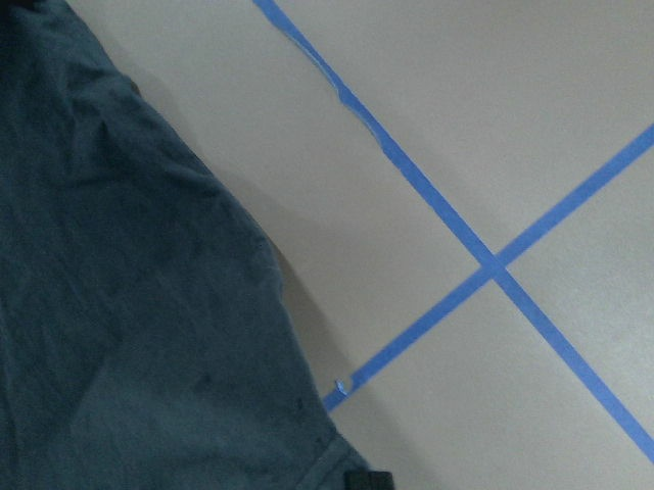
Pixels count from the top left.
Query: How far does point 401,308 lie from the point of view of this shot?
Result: about 310 millimetres
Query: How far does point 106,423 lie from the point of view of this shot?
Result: about 304 millimetres
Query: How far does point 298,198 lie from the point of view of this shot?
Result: about 308 millimetres
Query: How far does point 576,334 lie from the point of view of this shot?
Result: about 300 millimetres
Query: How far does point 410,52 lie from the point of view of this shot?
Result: about 292 millimetres
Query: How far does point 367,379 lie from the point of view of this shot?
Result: about 316 millimetres
